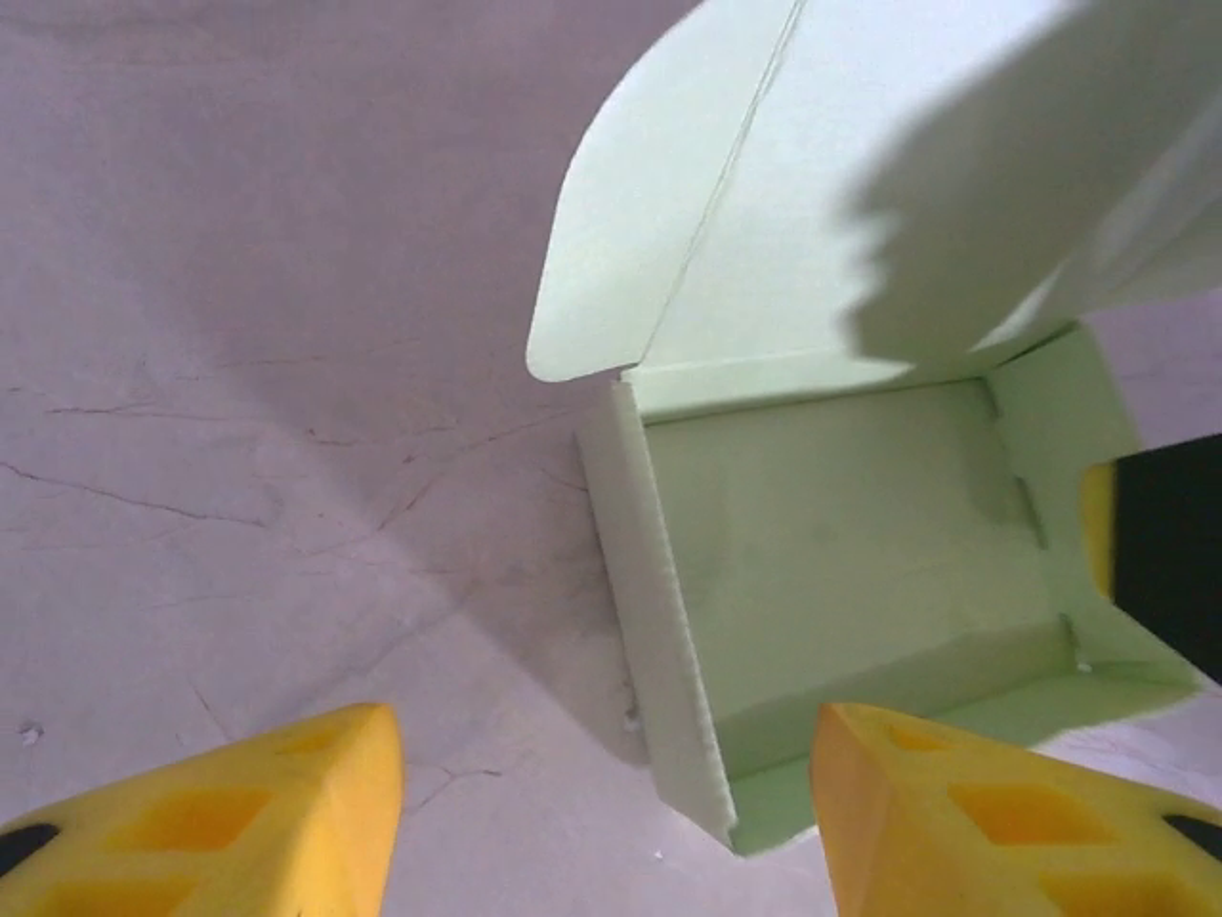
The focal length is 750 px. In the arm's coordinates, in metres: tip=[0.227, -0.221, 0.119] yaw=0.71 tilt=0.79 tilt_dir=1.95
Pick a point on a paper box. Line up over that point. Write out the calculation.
Paper box: at (846, 214)
Spot straight below the gripper: (476, 710)
Error right in the image ≈ 0.052 m
Error up in the image ≈ 0.093 m
Image right, in the arm's axes = (cos(yaw), sin(yaw)) = (cos(0.71), sin(0.71)) = (0.758, 0.652)
Image up, in the arm's axes = (-sin(yaw), cos(yaw)) = (-0.652, 0.758)
Move = error right * image right + error up * image up = 0.052 * (0.758, 0.652) + 0.093 * (-0.652, 0.758) = (-0.021, 0.104) m
Target = tip + move = (0.227, -0.221) + (-0.021, 0.104) = (0.206, -0.117) m
Length of the move = sqrt((-0.021)^2 + 0.104^2) = 0.106 m
Already lined up (within 0.02 m)? 0.106 >= 0.02, so no
